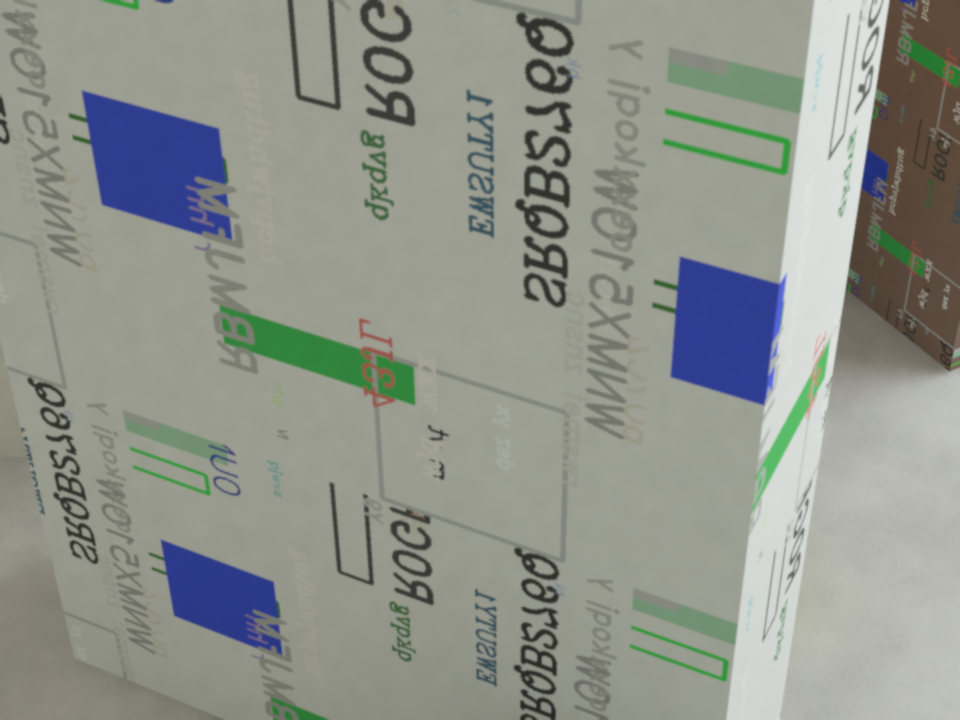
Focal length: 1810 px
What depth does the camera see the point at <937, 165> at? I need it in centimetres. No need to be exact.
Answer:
61
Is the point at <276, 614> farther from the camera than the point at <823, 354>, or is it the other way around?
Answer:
point at <276, 614>
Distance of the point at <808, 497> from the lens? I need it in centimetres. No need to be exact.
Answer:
44
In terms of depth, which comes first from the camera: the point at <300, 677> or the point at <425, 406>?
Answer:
point at <425, 406>
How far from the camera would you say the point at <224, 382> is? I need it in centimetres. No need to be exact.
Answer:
43
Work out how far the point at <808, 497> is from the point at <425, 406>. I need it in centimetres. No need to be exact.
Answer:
10
